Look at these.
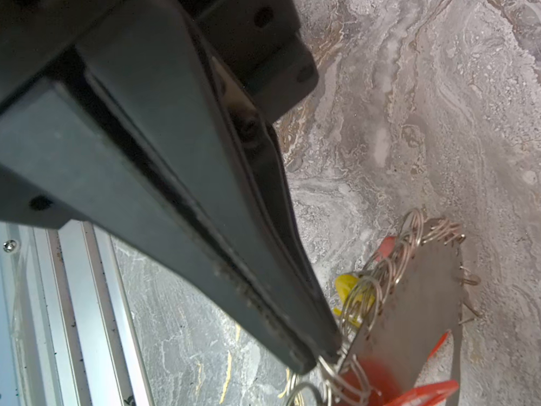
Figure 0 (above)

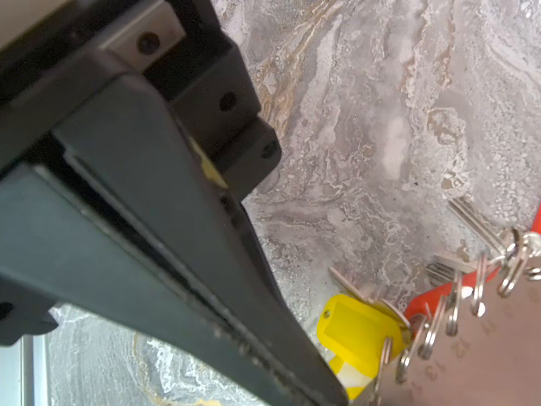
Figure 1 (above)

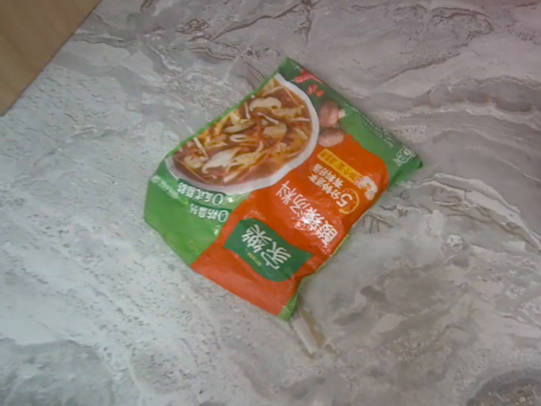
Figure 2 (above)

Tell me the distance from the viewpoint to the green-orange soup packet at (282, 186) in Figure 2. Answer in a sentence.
The scene depth at the green-orange soup packet at (282, 186) in Figure 2 is 22.2 centimeters.

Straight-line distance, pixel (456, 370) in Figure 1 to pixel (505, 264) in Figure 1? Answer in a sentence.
A string stretched from pixel (456, 370) in Figure 1 to pixel (505, 264) in Figure 1 would measure 3.3 centimeters.

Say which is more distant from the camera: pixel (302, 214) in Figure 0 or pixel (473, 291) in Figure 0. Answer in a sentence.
Of the two, pixel (302, 214) in Figure 0 and pixel (473, 291) in Figure 0, the farther is pixel (302, 214) in Figure 0.

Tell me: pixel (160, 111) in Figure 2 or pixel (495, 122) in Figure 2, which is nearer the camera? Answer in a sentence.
When pixel (160, 111) in Figure 2 and pixel (495, 122) in Figure 2 are compared by distance to the camera, the closer is pixel (495, 122) in Figure 2.

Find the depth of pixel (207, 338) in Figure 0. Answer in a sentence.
By my estimate, pixel (207, 338) in Figure 0 is 27.5 centimeters from the camera.

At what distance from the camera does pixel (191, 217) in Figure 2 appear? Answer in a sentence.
From where the picture was taken, pixel (191, 217) in Figure 2 is about 23.0 centimeters away.

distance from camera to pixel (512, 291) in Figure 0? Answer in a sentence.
The range from the camera to pixel (512, 291) in Figure 0 is 21.0 centimeters.

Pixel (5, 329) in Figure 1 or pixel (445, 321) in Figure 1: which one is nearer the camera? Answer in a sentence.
Of pixel (5, 329) in Figure 1 and pixel (445, 321) in Figure 1, nearest the camera position is pixel (445, 321) in Figure 1.

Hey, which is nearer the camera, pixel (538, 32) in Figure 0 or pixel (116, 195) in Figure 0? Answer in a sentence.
In the comparison between pixel (538, 32) in Figure 0 and pixel (116, 195) in Figure 0, the closer to the camera is pixel (116, 195) in Figure 0.

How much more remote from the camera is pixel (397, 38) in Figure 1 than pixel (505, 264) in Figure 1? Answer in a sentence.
The additional distance from the camera to pixel (397, 38) in Figure 1, beyond pixel (505, 264) in Figure 1, is 10.9 centimeters.

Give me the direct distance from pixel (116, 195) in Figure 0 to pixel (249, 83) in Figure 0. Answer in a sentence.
From pixel (116, 195) in Figure 0 to pixel (249, 83) in Figure 0 it is 6.2 centimeters.

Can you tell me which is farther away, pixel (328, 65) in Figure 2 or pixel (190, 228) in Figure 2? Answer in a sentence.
Between pixel (190, 228) in Figure 2 and pixel (328, 65) in Figure 2, the one that lies farther from the camera is pixel (328, 65) in Figure 2.

